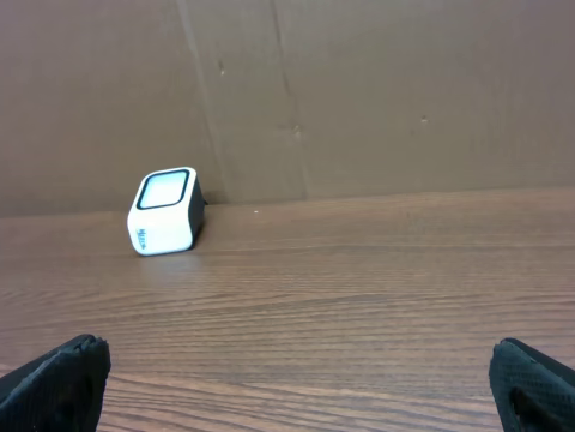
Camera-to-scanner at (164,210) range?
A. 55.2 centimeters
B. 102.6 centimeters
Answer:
A.
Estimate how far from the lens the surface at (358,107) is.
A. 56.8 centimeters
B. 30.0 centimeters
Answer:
A.
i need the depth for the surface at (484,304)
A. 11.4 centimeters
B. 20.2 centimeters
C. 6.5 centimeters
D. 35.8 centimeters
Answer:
D.
